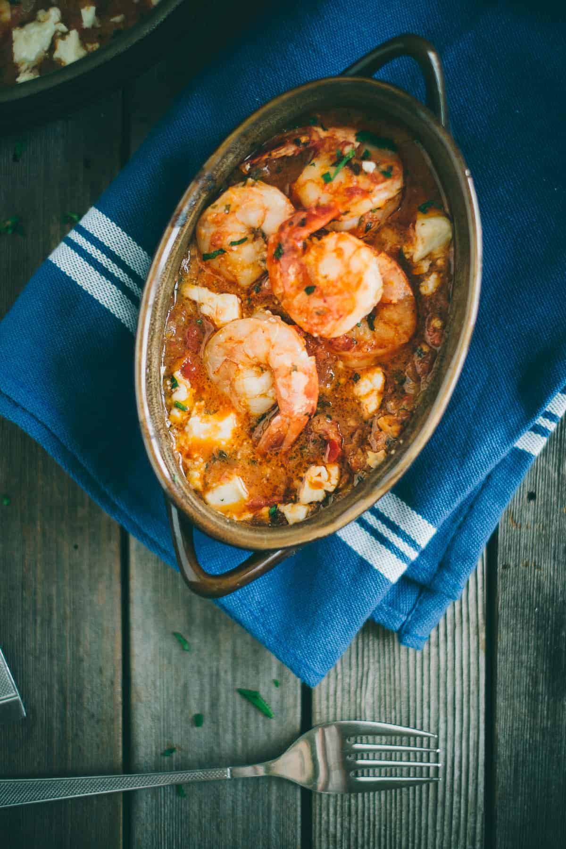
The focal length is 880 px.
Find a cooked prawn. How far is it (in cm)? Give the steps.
Location: (344, 174)
Edges: (276, 145), (400, 198)
Size in the image = √((400 − 276)² + (198 − 145)²) = 135 px
Real size ≈ 4.8 cm
Depth = focal length × real size / size in the image = 880 × 4.8 / 135 = 31.3 cm
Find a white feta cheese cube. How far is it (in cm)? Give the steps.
Location: (36, 38)
Edges: (16, 63), (57, 8)
Size in the image = √((57 − 16)² + (63 − 8)²) = 69 px
Real size ≈ 2.8 cm
Depth = focal length × real size / size in the image = 880 × 2.8 / 69 = 35.7 cm
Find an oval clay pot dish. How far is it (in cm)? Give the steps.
Location: (178, 247)
Edges: (203, 591), (412, 39)
Size in the image = √((412 − 203)² + (591 − 39)²) = 590 px
Real size ≈ 20.8 cm
Depth = focal length × real size / size in the image = 880 × 20.8 / 590 = 31.0 cm
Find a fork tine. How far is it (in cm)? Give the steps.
Location: (378, 729)
Edges: (333, 723), (436, 734)
Size in the image = √((436 − 333)² + (734 − 723)²) = 104 px
Real size ≈ 4.4 cm
Depth = focal length × real size / size in the image = 880 × 4.4 / 104 = 37.2 cm
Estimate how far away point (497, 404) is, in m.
0.342
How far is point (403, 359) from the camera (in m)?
0.321
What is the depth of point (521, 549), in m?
0.389
